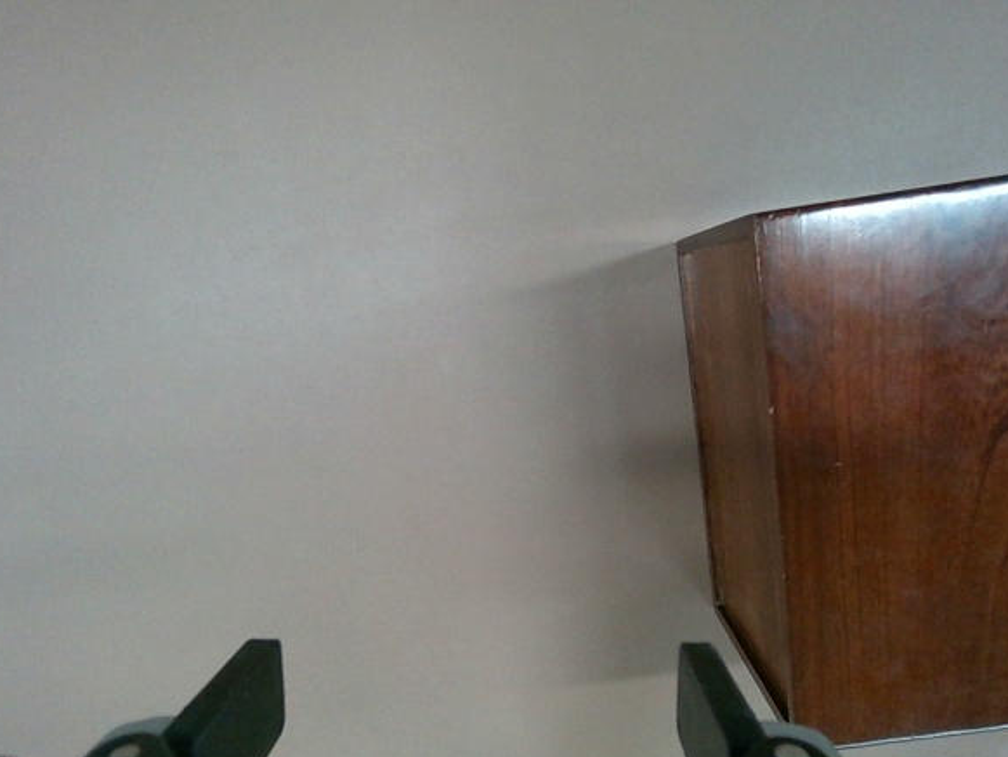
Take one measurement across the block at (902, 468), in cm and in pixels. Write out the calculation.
True size: about 33.6 cm
Edge pixels: (872, 197), (931, 731)
Apparent size = sqrt((931 - 872)^2 + (731 - 197)^2) = 537 px
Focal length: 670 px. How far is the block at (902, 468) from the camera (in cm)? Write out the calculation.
Distance from the camera = focal length * true size / apparent size = 670 * 33.6 / 537 = 41.9 cm
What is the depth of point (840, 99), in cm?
55.9
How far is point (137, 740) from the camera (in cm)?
12.2
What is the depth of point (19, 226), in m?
0.59
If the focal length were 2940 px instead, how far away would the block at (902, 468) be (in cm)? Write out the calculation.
Distance from the camera = focal length * true size / apparent size = 2940 * 33.6 / 537 = 184.0 cm
